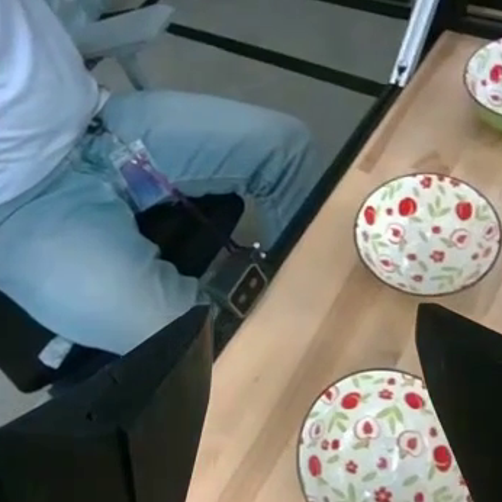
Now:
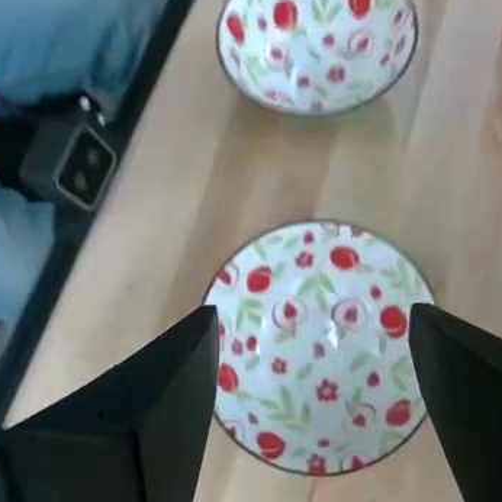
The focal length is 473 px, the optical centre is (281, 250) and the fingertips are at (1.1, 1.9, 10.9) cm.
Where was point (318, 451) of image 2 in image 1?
out of view
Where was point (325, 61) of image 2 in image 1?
[431, 244]
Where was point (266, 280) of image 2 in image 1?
[355, 402]
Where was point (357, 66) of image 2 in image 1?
[455, 253]
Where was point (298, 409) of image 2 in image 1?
out of view
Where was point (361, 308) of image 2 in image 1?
[420, 440]
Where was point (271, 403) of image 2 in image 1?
[339, 493]
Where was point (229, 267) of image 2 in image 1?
[333, 388]
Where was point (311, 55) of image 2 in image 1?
[421, 238]
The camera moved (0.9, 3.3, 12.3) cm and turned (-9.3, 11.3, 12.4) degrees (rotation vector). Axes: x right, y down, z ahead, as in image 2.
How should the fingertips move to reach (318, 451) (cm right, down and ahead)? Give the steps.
Match in image 1: out of view, so can't triangulate
Depth ≈ 22.3 cm
Right of the camera = (x - centre x) * depth / focal length = (318 - 281) * 22.3 / 473 = 1.7 cm
Down from the camera = (y - centre y) * depth / focal length = (451 - 250) * 22.3 / 473 = 9.5 cm
Offset = (right, down, depth) - fingertips = (1.7, 9.5, 22.3) - (1.1, 1.9, 10.9) = (0.6, 7.6, 11.4) cm
If I closed now, would that point be between the fingertips? no
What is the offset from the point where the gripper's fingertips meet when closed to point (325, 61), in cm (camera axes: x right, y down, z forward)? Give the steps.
Match in image 1: (431, 244)
Lens distortion: small
With the camera's turn undone = (431, 244) rotated by (9.3, -11.3, -12.4) degrees = (323, 147)
Disparity in y = 147 - 61 = 86 px
Pixels from centre = 147 - 250 = -103 px
Depth = (focal length * move down - pixels from centre * move ahead) / disparity = (473 * 3.3 - (-103) * 12.3) / 86 = (1560.9 - (-1266.9)) / 86 = 2827.8 / 86 = 32.9 cm
Right of the camera = (x - centre x) * depth / focal length = (325 - 281) * 32.9 / 473 = 3.1 cm
Down from the camera = (y - centre y) * depth / focal length = (61 - 250) * 32.9 / 473 = -13.1 cm
Offset = (right, down, depth) - fingertips = (3.1, -13.1, 32.9) - (1.1, 1.9, 10.9) = (2.0, -15.0, 22.0) cm
If I closed now, would that point be between the fingertips? no
